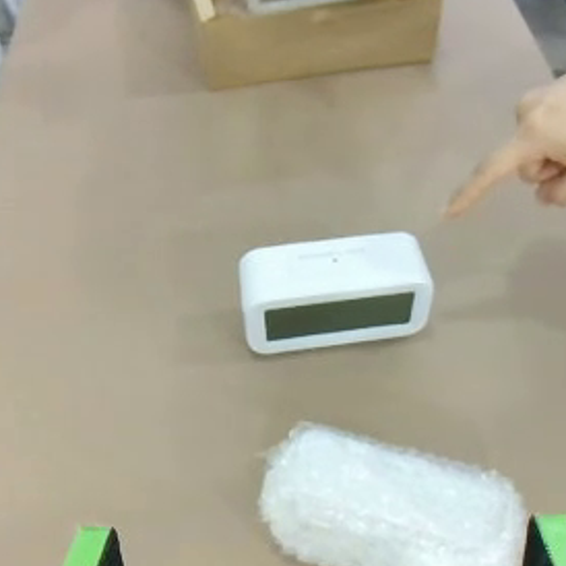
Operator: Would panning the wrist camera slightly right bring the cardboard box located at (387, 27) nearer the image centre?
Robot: yes
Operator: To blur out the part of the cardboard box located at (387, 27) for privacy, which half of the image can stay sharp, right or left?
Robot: left
